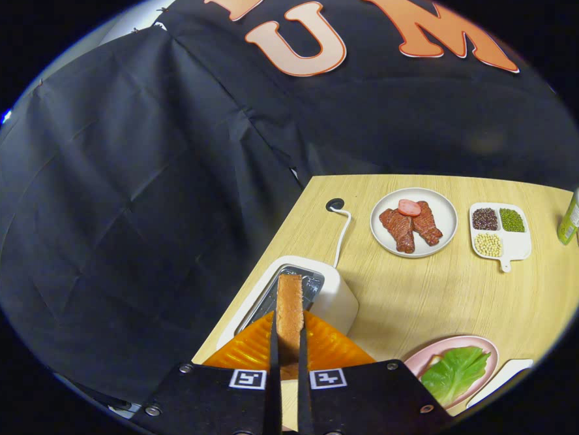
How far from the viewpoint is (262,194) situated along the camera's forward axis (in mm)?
1029

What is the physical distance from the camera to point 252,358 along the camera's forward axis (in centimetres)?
7.8

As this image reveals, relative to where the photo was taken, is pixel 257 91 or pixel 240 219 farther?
pixel 240 219

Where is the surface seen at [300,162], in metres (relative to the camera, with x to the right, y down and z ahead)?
(0.052, -0.302, 1.004)

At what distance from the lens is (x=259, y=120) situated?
85.9 cm

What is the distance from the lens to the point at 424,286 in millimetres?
322

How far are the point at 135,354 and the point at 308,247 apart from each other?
848 millimetres

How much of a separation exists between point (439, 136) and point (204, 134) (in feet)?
2.93

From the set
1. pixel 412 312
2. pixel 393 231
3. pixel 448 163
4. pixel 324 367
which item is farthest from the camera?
pixel 448 163

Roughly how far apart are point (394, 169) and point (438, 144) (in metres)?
0.22

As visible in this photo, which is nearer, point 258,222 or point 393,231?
point 393,231

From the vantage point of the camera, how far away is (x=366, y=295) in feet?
1.21

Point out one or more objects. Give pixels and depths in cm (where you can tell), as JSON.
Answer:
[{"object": "wooden bench", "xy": [441, 290], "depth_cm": 29.6}, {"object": "pink plate", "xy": [489, 349]}, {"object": "green leaf", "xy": [453, 371]}, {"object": "white toaster", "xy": [332, 296], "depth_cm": 23.9}, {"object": "brown toast slice", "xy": [289, 309], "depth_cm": 12.2}]

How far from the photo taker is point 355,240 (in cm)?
48.7

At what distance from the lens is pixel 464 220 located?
36.5 cm

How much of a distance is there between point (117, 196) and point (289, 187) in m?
0.79

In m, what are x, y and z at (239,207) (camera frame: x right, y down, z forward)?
(-0.242, -0.058, 1.021)

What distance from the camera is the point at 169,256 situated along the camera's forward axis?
0.72 metres
